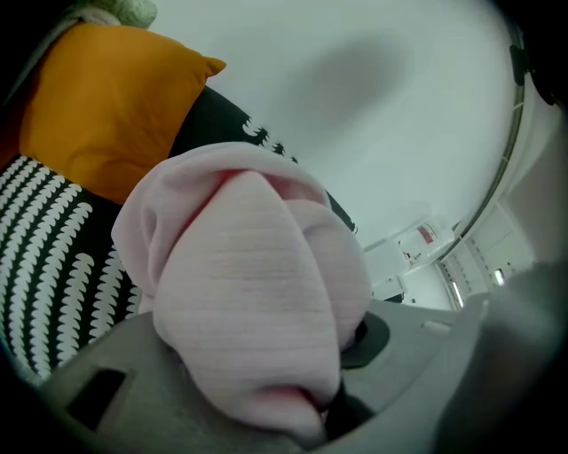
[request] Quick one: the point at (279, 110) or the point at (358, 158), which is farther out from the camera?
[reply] point at (358, 158)
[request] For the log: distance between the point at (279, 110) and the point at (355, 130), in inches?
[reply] 11
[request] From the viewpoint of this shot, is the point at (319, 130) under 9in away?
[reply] No.
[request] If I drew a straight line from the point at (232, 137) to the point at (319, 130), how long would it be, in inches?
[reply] 11
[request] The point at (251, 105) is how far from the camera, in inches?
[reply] 12
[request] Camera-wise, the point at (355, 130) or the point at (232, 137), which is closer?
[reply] point at (232, 137)
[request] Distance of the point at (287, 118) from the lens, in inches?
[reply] 13
